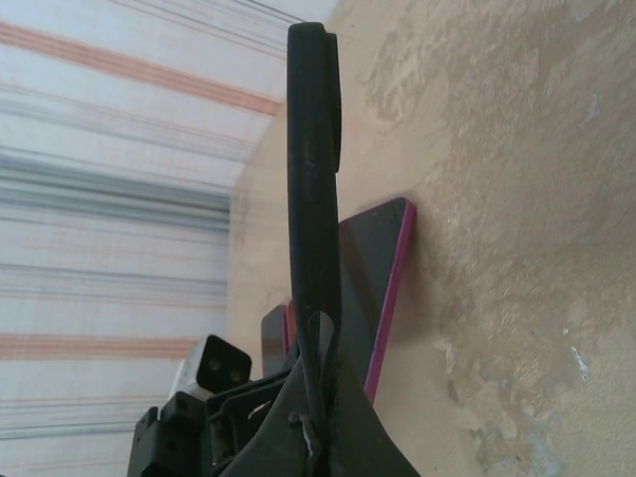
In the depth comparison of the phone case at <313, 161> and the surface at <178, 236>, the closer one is the phone case at <313, 161>.
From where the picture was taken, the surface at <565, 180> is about 6.7 inches away.
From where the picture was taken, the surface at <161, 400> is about 25.5 inches away.
